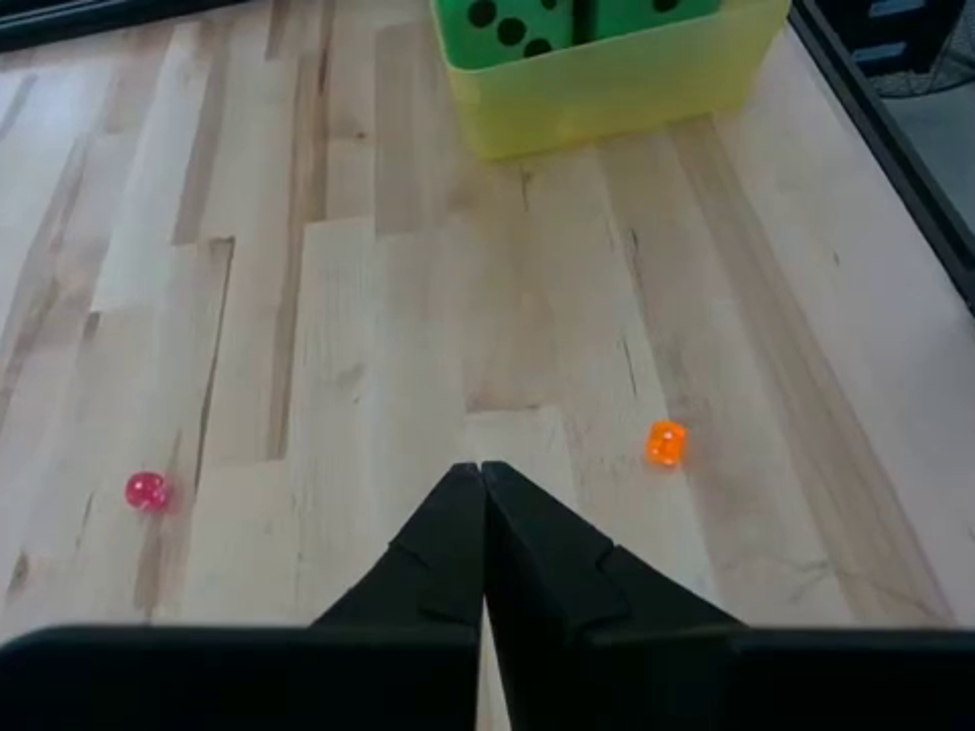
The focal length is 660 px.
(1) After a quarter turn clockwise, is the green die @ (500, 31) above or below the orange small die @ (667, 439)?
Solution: above
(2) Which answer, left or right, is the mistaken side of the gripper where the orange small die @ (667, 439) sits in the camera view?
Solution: left
